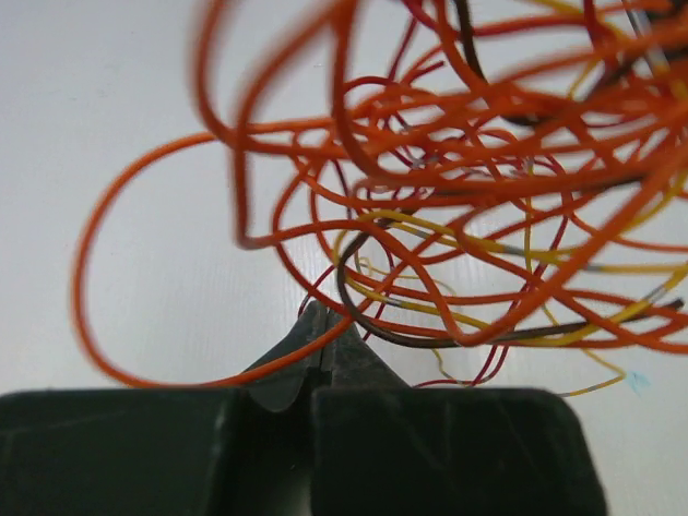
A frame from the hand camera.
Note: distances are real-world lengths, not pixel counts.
measured distance pixel (71, 105) to pixel (152, 359) - 219 millimetres.
camera depth of pixel (71, 105) - 331 millimetres.
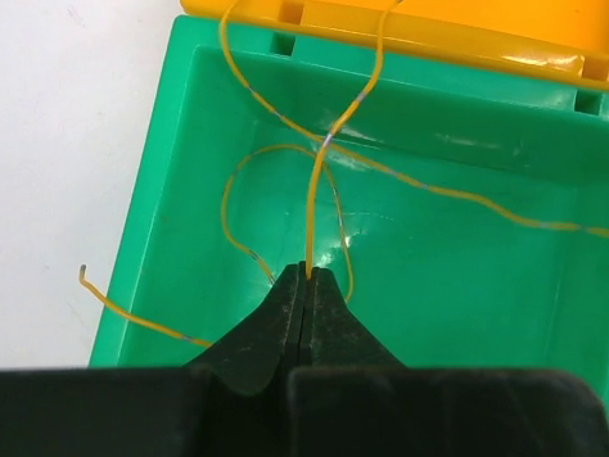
measured distance pixel (477, 102) to pixel (467, 71) - 9 millimetres.
camera depth of pixel (216, 71) - 157 millimetres.
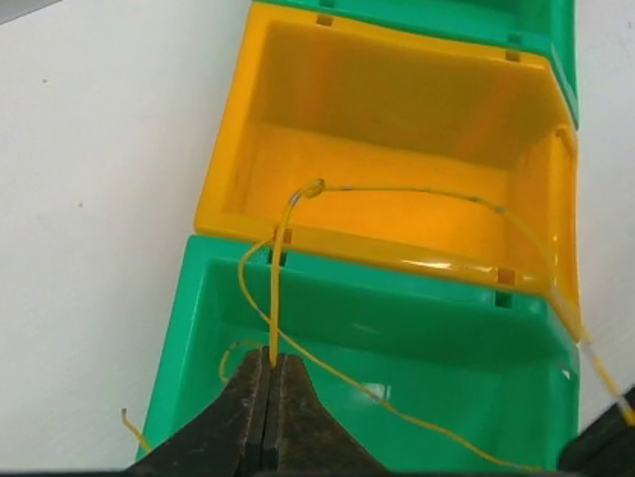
measured distance pixel (238, 278) to pixel (70, 282) - 111 millimetres.
camera depth of pixel (34, 387) - 267 millimetres.
